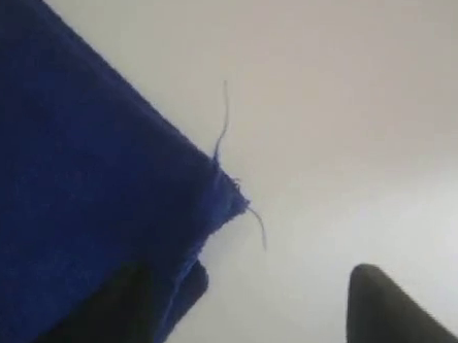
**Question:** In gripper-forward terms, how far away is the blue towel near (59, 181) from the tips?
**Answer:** About 0.063 m, forward only.

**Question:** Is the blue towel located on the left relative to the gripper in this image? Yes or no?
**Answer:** yes

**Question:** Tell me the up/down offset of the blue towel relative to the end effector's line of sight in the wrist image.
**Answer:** Looks like 0.005 m up.

